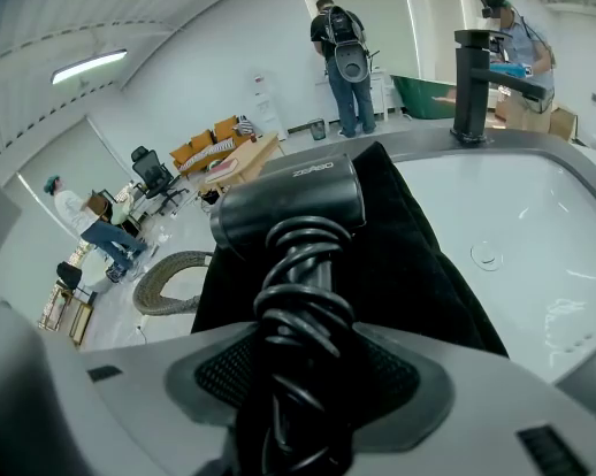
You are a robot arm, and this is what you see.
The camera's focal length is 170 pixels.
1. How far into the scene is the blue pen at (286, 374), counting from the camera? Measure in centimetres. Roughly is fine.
can't see any blue pen
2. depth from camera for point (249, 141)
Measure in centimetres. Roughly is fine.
183 cm
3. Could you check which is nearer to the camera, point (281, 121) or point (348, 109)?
point (348, 109)
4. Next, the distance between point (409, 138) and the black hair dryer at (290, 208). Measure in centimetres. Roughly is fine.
30 cm
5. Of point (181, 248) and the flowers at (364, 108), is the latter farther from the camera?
can't see any flowers
